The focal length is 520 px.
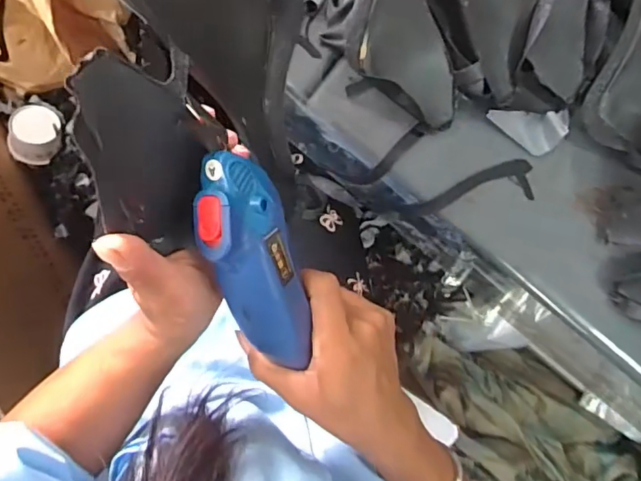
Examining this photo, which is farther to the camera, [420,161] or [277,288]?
[420,161]

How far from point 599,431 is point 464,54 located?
47.55 inches

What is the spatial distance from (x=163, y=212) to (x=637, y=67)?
0.373 metres

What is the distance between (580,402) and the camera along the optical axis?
1.220 m

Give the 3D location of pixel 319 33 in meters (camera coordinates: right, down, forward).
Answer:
(-0.001, -0.159, 0.402)

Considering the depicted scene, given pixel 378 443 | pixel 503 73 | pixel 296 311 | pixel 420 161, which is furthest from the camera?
pixel 420 161

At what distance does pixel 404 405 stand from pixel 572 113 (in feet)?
0.879

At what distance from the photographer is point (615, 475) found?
1.322 metres

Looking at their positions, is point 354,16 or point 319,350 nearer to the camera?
point 319,350

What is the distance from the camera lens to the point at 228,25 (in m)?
0.265

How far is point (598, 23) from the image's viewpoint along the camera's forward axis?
0.392 meters

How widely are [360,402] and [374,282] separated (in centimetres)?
80.6

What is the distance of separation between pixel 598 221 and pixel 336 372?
0.289 metres

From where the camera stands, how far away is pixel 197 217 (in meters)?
0.254

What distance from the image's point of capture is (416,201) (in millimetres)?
439

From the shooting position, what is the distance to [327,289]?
0.300 meters

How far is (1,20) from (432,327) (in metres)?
1.044

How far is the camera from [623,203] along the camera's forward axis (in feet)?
1.466

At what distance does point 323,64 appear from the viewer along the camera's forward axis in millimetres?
406

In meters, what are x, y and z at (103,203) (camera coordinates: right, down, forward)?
(-0.092, -0.016, 0.215)

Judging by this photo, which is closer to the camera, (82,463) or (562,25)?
(82,463)

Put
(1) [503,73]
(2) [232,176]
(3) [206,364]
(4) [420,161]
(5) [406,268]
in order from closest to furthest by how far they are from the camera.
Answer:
(2) [232,176], (1) [503,73], (4) [420,161], (3) [206,364], (5) [406,268]

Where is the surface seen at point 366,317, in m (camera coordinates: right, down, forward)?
(0.027, 0.047, 0.317)
